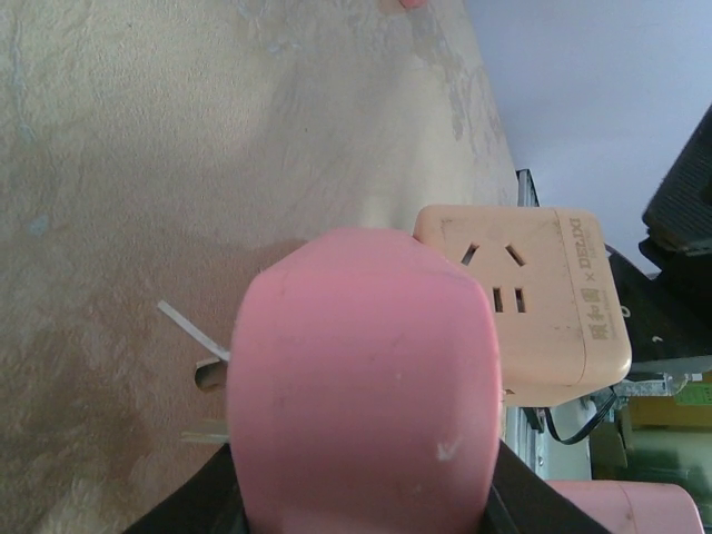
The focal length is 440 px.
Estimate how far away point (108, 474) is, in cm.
9.5
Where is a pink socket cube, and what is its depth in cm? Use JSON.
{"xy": [364, 386], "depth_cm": 5.9}
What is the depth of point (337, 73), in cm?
21.2
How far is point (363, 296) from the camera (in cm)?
6.4
